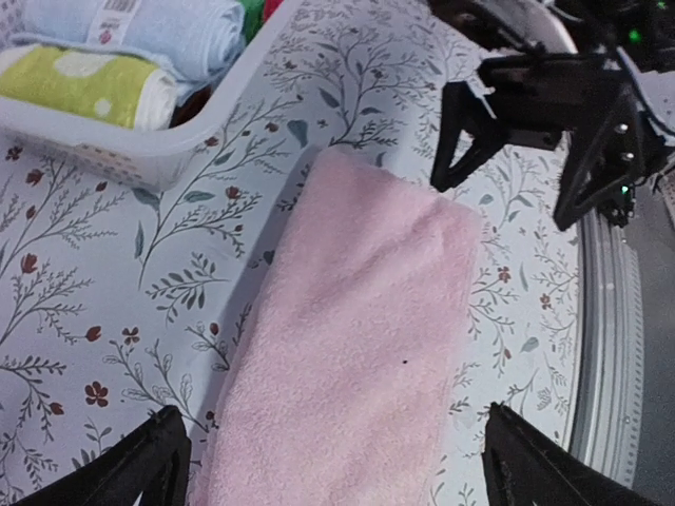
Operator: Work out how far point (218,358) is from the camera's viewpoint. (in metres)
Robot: 0.214 m
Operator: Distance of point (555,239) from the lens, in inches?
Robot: 14.7 in
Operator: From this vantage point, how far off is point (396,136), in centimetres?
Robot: 34.8 cm
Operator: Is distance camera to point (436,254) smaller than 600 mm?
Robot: yes
